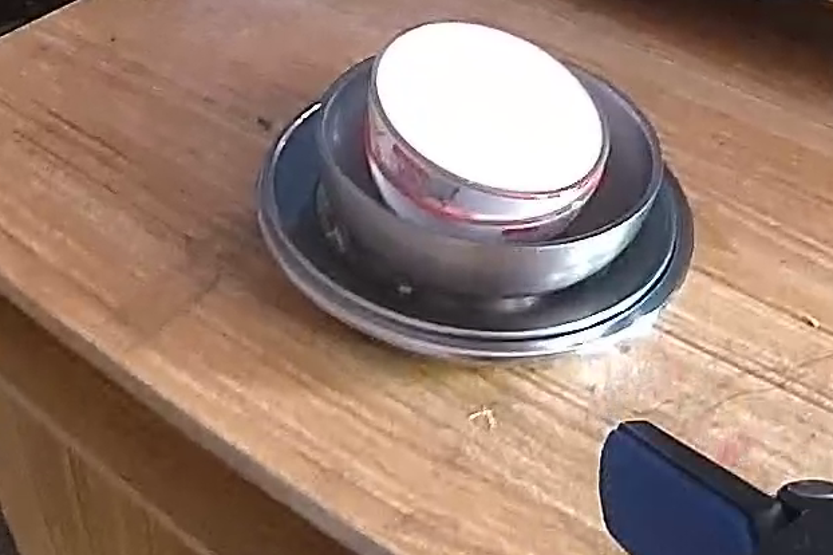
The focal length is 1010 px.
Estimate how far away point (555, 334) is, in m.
0.319
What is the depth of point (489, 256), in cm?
32.6
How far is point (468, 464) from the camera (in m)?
0.314
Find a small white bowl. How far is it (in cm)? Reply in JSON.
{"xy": [485, 140], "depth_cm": 33.8}
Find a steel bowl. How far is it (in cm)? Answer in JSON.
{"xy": [426, 255], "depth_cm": 33.2}
